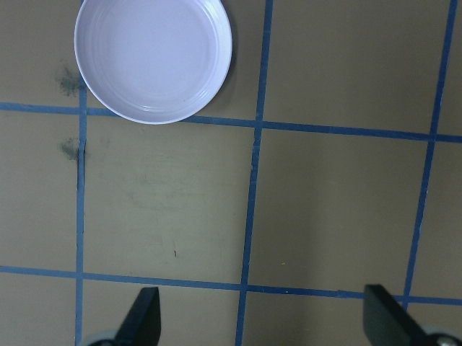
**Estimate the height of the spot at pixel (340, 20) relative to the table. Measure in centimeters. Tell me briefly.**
The spot at pixel (340, 20) is 0.0 centimetres above the table.

